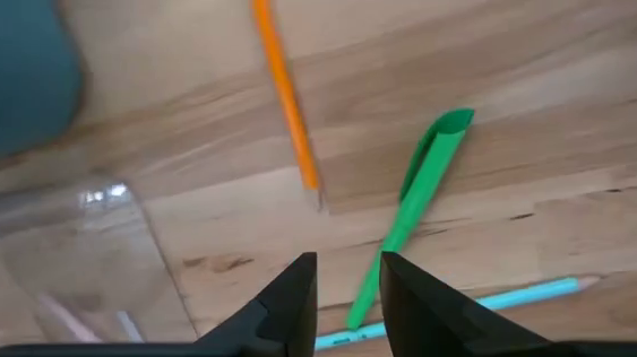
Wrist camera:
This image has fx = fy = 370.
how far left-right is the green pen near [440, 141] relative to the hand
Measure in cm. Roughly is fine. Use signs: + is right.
5
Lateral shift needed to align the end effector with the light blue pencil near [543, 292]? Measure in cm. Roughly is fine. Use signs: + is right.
11
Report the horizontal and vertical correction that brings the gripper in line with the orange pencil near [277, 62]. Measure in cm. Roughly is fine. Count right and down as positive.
(-3, -6)
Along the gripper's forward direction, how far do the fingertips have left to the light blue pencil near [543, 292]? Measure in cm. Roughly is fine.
7
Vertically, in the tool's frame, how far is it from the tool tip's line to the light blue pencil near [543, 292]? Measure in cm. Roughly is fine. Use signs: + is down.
5
